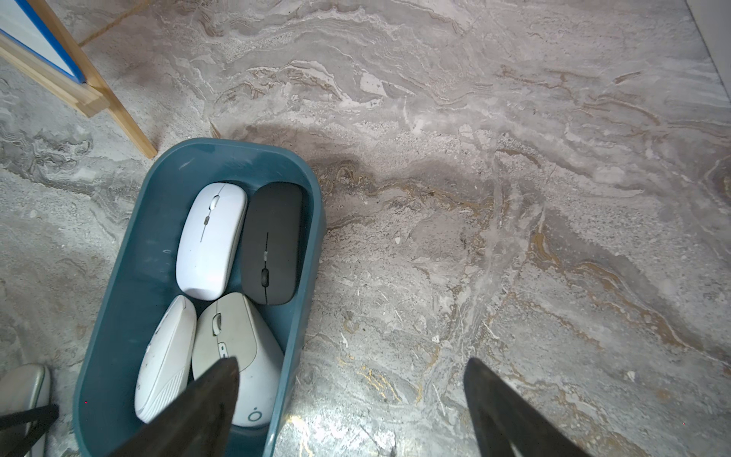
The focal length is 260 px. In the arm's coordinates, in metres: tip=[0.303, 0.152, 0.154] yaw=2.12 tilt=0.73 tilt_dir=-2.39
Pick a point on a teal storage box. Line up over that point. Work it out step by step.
Teal storage box: at (118, 276)
Going straight down, the gripper lands at: (381, 326)
Gap right in the image ≈ -0.211 m
Gap up in the image ≈ 0.038 m
Image right, in the arm's axes = (cos(yaw), sin(yaw)) = (cos(2.12), sin(2.12)) = (-0.522, 0.853)
Image up, in the arm's axes = (-sin(yaw), cos(yaw)) = (-0.853, -0.522)
Move = gap right × image right + gap up × image up = -0.211 × (-0.522, 0.853) + 0.038 × (-0.853, -0.522) = (0.078, -0.200) m
Goal = tip + move = (0.303, 0.152) + (0.078, -0.200) = (0.381, -0.048) m
Distance to move = √(0.078² + (-0.200)²) = 0.215 m
Lined up to begin with (within 0.02 m)? 0.215 ≥ 0.02, so no
